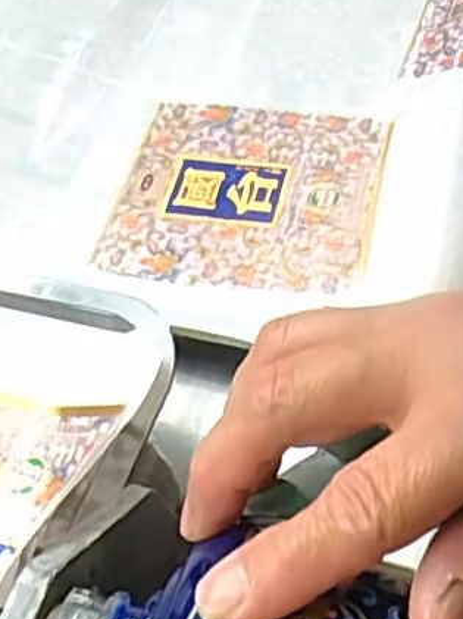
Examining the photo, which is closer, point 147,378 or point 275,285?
point 147,378

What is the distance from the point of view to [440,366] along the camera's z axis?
0.192 m

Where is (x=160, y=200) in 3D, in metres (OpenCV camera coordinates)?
(-0.039, -0.061, 0.460)

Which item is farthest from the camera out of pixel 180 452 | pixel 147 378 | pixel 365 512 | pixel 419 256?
pixel 180 452

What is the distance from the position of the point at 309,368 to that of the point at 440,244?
209 millimetres

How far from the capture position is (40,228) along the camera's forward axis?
1.489 ft

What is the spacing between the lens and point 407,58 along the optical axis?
48.8 cm

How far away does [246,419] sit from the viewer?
20.4 centimetres

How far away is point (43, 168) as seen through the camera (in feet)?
1.571

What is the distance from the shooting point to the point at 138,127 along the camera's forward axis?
0.496 metres

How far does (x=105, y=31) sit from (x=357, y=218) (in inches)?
9.04

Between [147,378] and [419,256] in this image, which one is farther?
[419,256]

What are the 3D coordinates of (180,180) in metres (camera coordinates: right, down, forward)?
(-0.029, -0.075, 0.470)

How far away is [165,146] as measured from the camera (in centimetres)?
48.2

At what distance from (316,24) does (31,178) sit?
210 mm

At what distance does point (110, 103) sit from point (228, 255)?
144 mm

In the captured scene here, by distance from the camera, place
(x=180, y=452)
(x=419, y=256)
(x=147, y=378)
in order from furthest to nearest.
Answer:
(x=180, y=452)
(x=419, y=256)
(x=147, y=378)

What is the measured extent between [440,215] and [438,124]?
6.9 cm

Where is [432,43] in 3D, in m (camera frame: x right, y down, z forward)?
(0.123, -0.163, 0.483)

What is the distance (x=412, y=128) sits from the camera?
0.451 meters

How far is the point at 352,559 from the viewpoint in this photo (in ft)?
0.604

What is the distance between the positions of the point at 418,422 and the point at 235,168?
30.2cm

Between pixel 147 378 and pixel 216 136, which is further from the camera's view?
pixel 216 136
